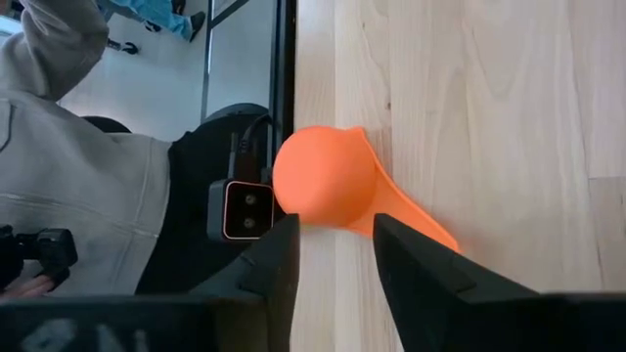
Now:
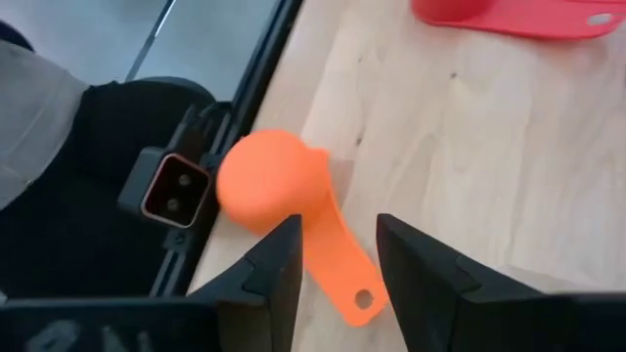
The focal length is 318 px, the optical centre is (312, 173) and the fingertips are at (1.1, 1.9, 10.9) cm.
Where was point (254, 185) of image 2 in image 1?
[303, 184]
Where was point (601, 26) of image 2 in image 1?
out of view
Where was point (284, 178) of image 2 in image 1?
[325, 169]
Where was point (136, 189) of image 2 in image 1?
[215, 220]
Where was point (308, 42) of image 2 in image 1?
[313, 28]
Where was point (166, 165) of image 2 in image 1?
[230, 192]
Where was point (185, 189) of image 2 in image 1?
[255, 206]
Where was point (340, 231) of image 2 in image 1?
[399, 200]
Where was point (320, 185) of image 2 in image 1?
[365, 162]
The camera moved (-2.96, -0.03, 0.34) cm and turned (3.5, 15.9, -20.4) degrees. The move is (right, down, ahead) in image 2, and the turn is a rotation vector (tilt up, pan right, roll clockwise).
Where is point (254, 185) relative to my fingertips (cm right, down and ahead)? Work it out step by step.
Match in image 1: (303, 184)
Lens distortion: small
With the camera's turn undone = (303, 184) rotated by (-3.5, -15.9, 20.4) degrees = (206, 184)
Shift in x = 206 − 254 = -48 px
Pixels from centre = 206 − 312 = -106 px
Depth = (focal length × move right − pixels from centre × move ahead) ÷ shift = (318 × (-2.96) − (-106) × 0.34) ÷ (-48) = (-941.28 − (-36.04)) ÷ (-48) = -905.24 ÷ (-48) = 18.9 cm
Right of the camera = (x − centre x) × depth ÷ focal length = (254 − 312) × 18.9 ÷ 318 = -3.4 cm
Down from the camera = (y − centre y) × depth ÷ focal length = (185 − 173) × 18.9 ÷ 318 = 0.7 cm
Offset = (right, down, depth) − fingertips = (-3.4, 0.7, 18.9) − (1.1, 1.9, 10.9) = (-4.5, -1.2, 8.0) cm
Between the fingers? no
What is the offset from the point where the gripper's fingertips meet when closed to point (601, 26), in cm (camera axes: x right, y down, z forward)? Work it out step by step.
Match in image 1: out of view, so can't triangulate
Estimated depth ≈ 17.5 cm
Right of the camera = (x − centre x) × depth ÷ focal length = (601 − 312) × 17.5 ÷ 318 = 15.9 cm
Down from the camera = (y − centre y) × depth ÷ focal length = (26 − 173) × 17.5 ÷ 318 = -8.1 cm
Offset = (right, down, depth) − fingertips = (15.9, -8.1, 17.5) − (1.1, 1.9, 10.9) = (14.8, -10.0, 6.6) cm
Between the fingers? no
